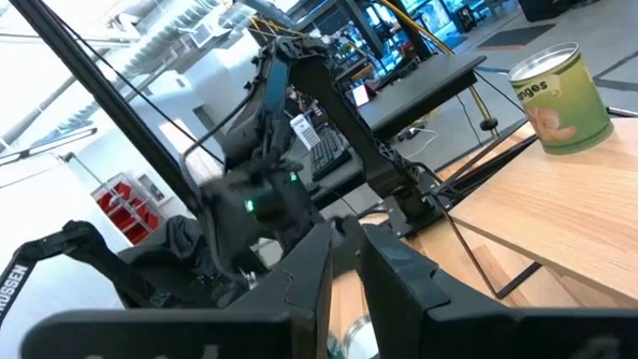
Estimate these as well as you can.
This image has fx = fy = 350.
Of pixel (511, 229) and pixel (32, 221), the one sitting further away is pixel (32, 221).
The range from the camera to pixel (6, 145) is 3.4 meters.
From pixel (318, 159) to pixel (32, 221) it is 2.6 meters.
Pixel (557, 2) and pixel (307, 282) differ in depth, and the closer of them is pixel (307, 282).
A straight line from pixel (6, 145) to pixel (131, 230) would be 1.5 meters long.
Pixel (318, 159) is at a depth of 1.3 meters.
The straight-line distance between pixel (511, 229) and pixel (307, 282) is 0.3 meters.
The camera is separated from pixel (131, 230) by 3.7 meters.
